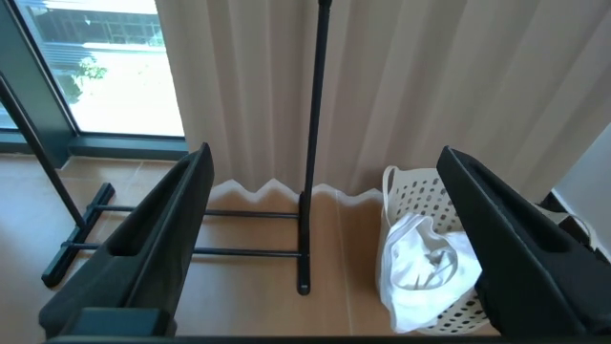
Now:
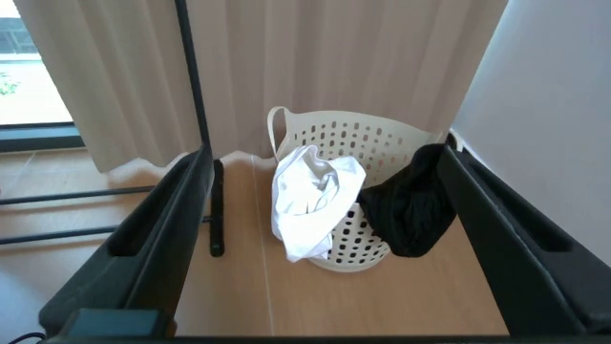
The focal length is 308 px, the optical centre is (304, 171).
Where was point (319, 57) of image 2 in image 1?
[426, 114]
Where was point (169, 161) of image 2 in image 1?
[259, 188]
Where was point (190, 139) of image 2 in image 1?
[282, 169]
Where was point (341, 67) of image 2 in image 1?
[445, 124]
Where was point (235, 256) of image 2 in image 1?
[320, 297]
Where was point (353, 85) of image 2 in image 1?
[452, 141]
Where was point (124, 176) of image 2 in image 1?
[219, 196]
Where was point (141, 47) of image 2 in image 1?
[262, 89]
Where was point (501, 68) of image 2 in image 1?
out of view
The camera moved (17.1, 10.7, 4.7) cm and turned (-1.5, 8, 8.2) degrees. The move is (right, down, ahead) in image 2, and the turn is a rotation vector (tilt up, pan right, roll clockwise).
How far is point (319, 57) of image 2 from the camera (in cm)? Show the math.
Match in image 1: (426, 114)
Lens distortion: small
Without the rotation = (426, 114) rotated by (1.5, -8, -8.2) degrees = (370, 95)
Parallax in x = 370 - 319 = 51 px
Pixels from centre = 370 - 304 = 66 px
Depth = (focal length × move right - pixels from centre × move ahead) / parallax = (308 × 17.1 - 66 × 4.7) / 51 = (5266.8 - 310.2) / 51 = 4956.6 / 51 = 97.2 cm
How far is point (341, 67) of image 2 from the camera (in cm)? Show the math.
Match in image 1: (445, 124)
Lens distortion: small
Without the rotation = (445, 124) rotated by (1.5, -8, -8.2) degrees = (388, 102)
Parallax in x = 388 - 341 = 47 px
Pixels from centre = 388 - 304 = 84 px
Depth = (focal length × move right - pixels from centre × move ahead) / parallax = (308 × 17.1 - 84 × 4.7) / 47 = (5266.8 - 394.8) / 47 = 4872 / 47 = 103.7 cm
